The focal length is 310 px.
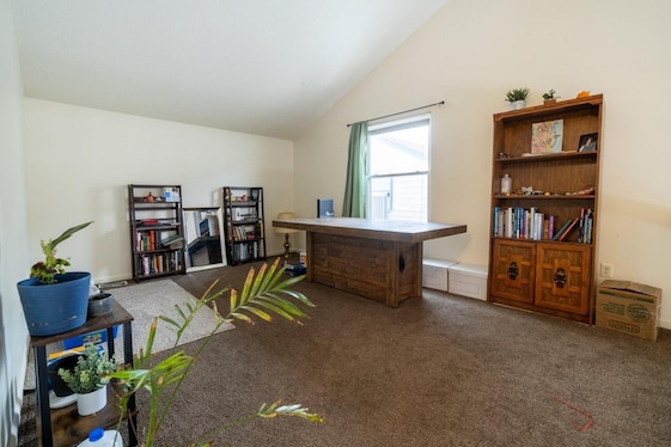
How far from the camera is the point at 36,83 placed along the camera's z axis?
9.70 feet

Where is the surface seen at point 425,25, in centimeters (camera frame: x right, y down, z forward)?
(106, -236, 362)

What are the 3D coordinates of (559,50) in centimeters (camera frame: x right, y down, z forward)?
(200, -155, 279)

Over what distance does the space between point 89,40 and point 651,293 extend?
492 cm

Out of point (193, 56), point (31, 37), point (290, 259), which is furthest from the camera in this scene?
point (290, 259)

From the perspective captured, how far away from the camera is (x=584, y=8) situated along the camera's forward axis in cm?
264

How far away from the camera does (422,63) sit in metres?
3.69

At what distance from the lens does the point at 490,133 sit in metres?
3.25

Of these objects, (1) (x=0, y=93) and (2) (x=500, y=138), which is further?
(2) (x=500, y=138)

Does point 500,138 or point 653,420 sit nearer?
point 653,420

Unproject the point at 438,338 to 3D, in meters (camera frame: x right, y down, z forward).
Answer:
(0.74, 0.83, 2.31)

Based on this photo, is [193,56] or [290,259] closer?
[193,56]

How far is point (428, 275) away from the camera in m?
3.52

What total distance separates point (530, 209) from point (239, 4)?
324 centimetres

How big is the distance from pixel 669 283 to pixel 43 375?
3859mm

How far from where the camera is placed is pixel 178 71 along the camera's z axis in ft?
10.6

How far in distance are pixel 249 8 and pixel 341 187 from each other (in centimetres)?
265

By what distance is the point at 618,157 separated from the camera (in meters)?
2.59

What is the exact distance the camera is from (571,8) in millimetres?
2701

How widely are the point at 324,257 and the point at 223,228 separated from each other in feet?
6.50

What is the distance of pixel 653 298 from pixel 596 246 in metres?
0.48

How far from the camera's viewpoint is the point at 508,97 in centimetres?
288

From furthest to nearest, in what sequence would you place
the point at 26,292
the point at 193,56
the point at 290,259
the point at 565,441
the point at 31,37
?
the point at 290,259 → the point at 193,56 → the point at 31,37 → the point at 565,441 → the point at 26,292
